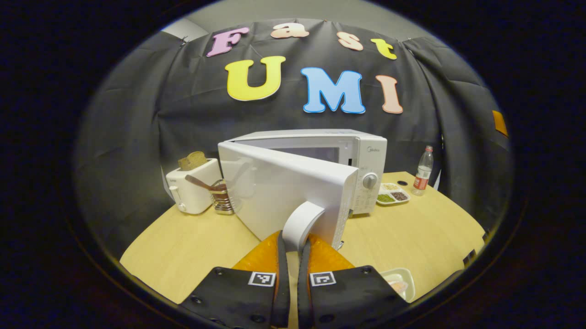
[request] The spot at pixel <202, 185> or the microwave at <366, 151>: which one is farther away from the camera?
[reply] the spot at pixel <202, 185>
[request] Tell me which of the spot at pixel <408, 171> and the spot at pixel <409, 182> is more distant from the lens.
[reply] the spot at pixel <408, 171>
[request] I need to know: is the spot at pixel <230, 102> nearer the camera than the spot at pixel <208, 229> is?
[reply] no
